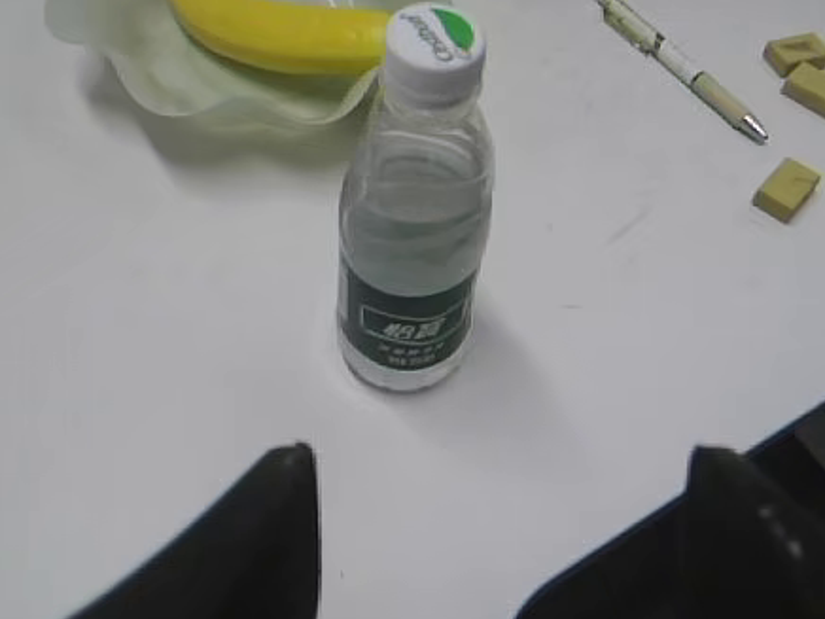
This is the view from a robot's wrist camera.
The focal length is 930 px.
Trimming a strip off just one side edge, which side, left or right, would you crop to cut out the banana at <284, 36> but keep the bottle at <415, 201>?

Left.

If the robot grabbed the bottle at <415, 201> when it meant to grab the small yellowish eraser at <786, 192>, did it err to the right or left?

Left.

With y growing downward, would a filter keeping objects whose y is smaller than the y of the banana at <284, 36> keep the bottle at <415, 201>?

No.

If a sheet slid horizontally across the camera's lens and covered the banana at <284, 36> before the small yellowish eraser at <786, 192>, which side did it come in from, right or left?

Left.

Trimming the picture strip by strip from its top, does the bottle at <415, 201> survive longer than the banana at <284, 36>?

Yes.

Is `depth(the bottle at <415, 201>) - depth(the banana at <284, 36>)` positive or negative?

Negative.

